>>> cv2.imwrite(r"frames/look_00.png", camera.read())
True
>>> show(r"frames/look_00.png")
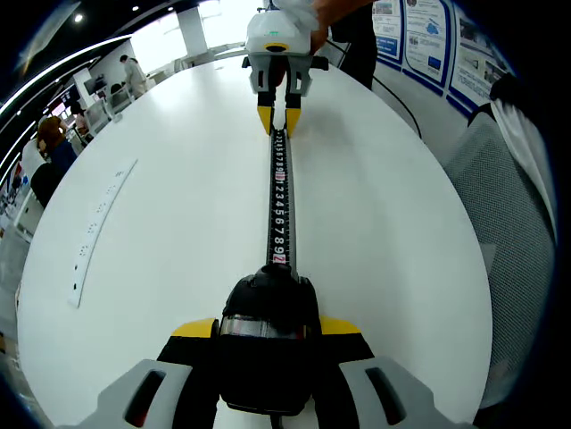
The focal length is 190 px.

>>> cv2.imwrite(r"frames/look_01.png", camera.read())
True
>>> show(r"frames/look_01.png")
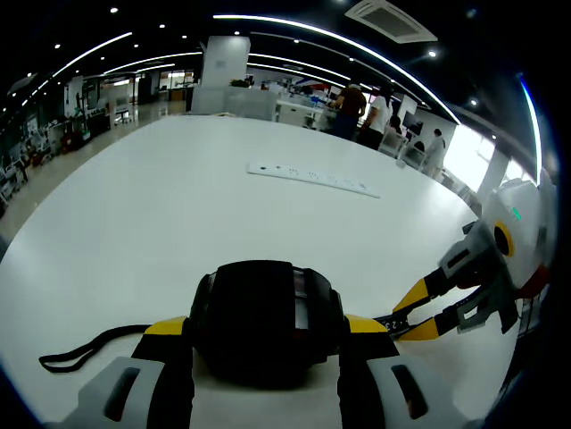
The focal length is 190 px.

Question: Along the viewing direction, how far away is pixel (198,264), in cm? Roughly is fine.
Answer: 17 centimeters.

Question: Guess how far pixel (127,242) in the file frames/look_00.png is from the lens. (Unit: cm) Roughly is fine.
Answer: 19 centimeters.

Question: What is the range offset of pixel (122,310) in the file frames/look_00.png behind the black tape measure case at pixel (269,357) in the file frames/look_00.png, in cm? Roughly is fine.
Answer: 9 centimeters.

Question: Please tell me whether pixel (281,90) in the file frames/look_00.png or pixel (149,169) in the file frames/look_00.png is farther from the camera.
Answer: Pixel (281,90) in the file frames/look_00.png.

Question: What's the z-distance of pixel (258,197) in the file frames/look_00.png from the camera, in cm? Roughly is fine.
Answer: 21 centimeters.

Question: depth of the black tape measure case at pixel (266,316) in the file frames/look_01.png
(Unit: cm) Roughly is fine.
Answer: 6 centimeters.

